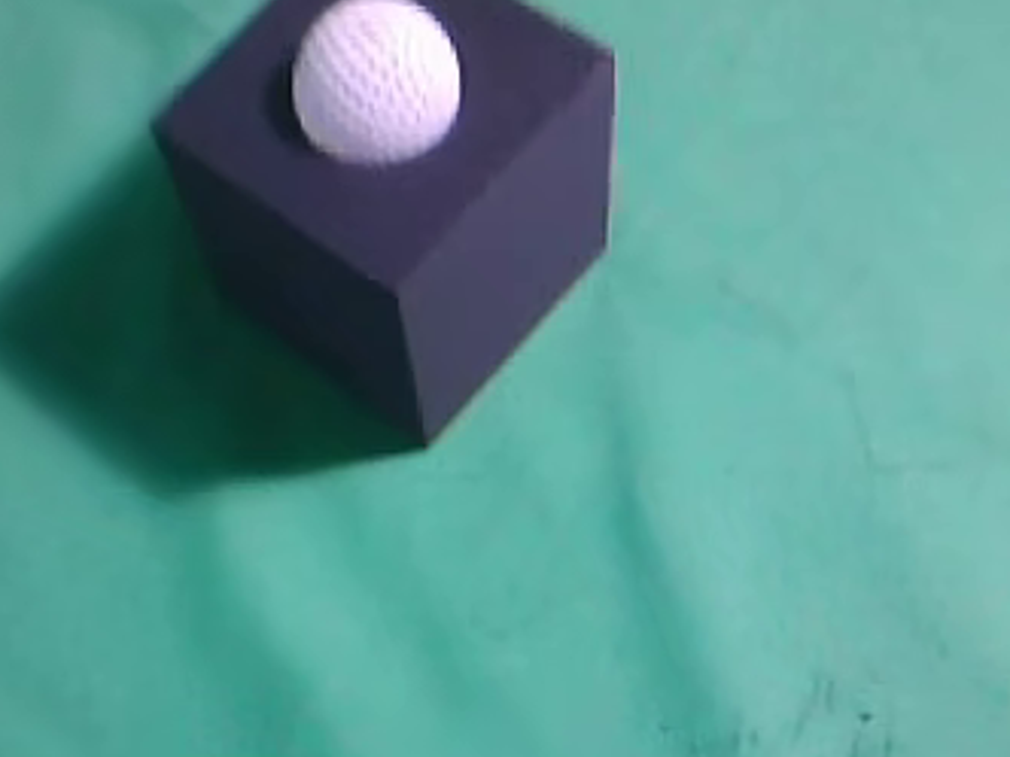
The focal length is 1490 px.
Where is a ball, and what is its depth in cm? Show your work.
Position in the image: (375, 74)
Opposite edges: (293, 79), (460, 79)
Apparent size = 460 − 293 = 167 px
Actual size ≈ 4.0 cm
Distance = focal length × actual size / apparent size = 1490 × 4.0 / 167 = 35.7 cm
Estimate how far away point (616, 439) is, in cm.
41.5
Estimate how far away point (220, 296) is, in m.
0.442
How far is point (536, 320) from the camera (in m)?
0.426
